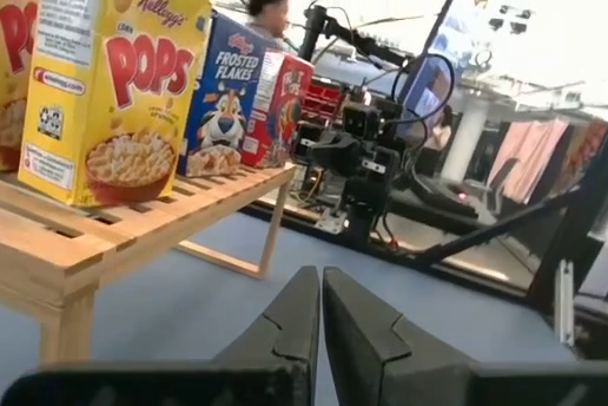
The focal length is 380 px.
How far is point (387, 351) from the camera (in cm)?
6.1
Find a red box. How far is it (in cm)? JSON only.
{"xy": [286, 70], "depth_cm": 38.8}
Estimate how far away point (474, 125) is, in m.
4.89
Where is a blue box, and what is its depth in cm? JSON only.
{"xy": [237, 46], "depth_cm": 29.1}
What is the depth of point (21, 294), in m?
0.14
